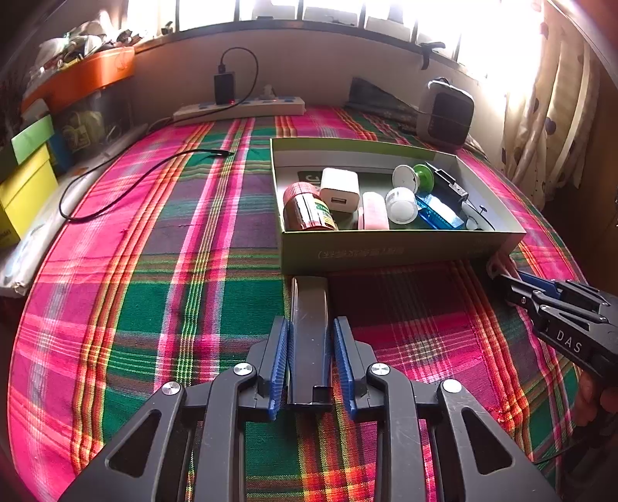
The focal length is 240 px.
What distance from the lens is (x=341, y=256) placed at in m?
0.142

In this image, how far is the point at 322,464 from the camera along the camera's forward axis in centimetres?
8.2

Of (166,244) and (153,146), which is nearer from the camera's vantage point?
(166,244)

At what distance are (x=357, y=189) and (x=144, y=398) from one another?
20.8cm

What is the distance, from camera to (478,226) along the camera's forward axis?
190 millimetres

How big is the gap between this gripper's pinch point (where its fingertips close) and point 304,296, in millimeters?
16

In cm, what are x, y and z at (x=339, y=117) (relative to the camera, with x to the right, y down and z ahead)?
(6.2, -29.0, 41.1)

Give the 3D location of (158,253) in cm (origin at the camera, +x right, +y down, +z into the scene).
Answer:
(-11.2, -0.6, 15.3)

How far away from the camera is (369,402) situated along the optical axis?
67mm

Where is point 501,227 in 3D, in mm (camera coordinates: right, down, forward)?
(213, -38, 197)

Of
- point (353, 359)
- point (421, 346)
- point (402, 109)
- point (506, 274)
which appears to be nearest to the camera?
point (353, 359)

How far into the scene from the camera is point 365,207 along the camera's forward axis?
0.163 meters

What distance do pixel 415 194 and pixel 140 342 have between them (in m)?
0.249

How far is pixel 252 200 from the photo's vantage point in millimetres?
199

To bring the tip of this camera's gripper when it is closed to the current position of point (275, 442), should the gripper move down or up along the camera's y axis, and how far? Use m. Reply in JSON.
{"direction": "down", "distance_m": 0.050}

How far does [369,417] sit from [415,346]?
0.075m

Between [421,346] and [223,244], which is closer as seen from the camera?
[421,346]

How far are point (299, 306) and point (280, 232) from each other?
0.134ft

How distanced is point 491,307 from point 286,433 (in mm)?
171

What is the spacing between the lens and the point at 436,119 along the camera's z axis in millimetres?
333

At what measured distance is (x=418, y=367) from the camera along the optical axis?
0.384 ft

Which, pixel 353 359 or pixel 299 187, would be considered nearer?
pixel 353 359

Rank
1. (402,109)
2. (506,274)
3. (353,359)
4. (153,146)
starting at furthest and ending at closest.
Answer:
(402,109)
(153,146)
(506,274)
(353,359)

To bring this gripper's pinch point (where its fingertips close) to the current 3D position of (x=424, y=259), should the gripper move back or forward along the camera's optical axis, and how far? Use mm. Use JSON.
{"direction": "forward", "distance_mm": 30}

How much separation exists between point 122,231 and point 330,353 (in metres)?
0.200

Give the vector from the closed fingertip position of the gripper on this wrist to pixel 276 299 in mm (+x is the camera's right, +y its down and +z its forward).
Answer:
(-19, -13, 9)

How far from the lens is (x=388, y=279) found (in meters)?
0.156
